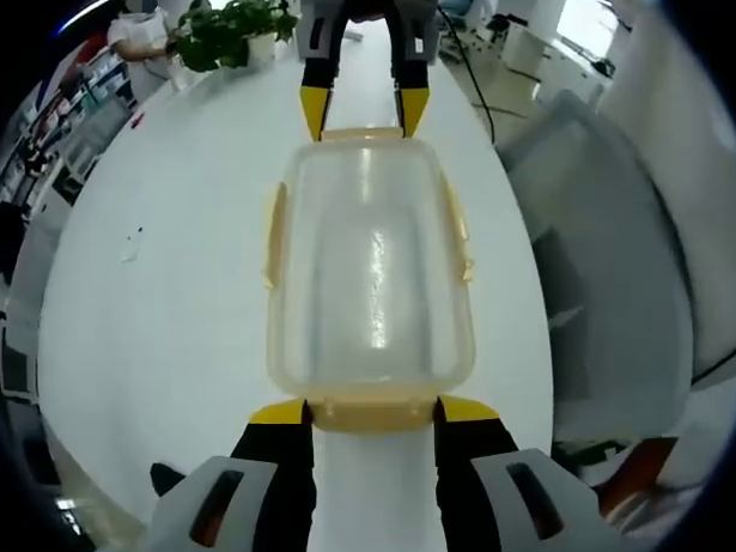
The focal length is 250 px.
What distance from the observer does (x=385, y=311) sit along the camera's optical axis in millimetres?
153

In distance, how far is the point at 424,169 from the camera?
7.25 inches

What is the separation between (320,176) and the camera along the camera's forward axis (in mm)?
181

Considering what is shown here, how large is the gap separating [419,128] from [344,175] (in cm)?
25.8

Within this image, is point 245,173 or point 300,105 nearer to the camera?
point 245,173

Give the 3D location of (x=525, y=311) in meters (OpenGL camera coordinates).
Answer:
(0.178, -0.040, -0.245)

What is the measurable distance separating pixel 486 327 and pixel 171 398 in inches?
14.41

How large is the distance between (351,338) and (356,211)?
3.39 inches

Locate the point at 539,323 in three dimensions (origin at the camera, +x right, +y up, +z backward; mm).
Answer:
(196, -54, -239)

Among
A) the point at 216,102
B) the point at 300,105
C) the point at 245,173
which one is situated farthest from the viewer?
the point at 216,102

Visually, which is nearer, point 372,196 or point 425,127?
point 372,196

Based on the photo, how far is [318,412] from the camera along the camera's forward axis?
0.109 meters

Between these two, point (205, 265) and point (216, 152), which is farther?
point (216, 152)

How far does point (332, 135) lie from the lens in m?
0.177

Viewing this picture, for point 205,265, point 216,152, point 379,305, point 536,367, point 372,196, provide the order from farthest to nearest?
point 216,152
point 205,265
point 536,367
point 372,196
point 379,305

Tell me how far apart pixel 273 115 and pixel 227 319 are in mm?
370

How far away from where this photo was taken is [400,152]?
0.614ft

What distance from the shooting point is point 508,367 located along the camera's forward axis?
0.733 feet

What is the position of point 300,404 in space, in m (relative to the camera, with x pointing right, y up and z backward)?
(-0.030, -0.057, -0.101)

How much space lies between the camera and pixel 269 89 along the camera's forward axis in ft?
1.408

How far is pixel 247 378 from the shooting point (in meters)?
0.220

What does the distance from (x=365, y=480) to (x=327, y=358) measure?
0.504ft

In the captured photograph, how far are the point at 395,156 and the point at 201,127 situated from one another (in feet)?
1.591
